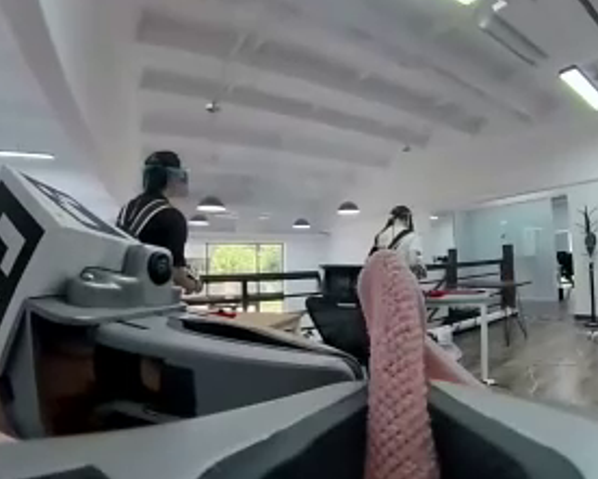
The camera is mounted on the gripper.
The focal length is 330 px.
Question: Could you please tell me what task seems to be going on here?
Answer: It seems that a gripper is handling a soft, textured fabric item.

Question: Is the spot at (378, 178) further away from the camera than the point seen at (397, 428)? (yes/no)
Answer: Yes.

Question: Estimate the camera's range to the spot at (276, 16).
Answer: Around 2.84 m.

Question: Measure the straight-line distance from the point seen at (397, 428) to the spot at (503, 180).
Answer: Around 5.70 m.

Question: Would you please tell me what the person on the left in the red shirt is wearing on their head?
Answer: The person on the left is actually wearing a black shirt, and they have dark headwear on.

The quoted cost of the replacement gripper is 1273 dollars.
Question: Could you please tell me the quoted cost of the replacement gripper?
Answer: The quoted cost of the replacement gripper is 1273 dollars.

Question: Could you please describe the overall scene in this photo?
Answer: The photo shows a bright indoor space with a white ceiling, hanging lamps, tables and dark railings. Two people stand in the background, while grey gripper parts and a pink textured item fill the foreground. A window with greenery outside is visible at the back.

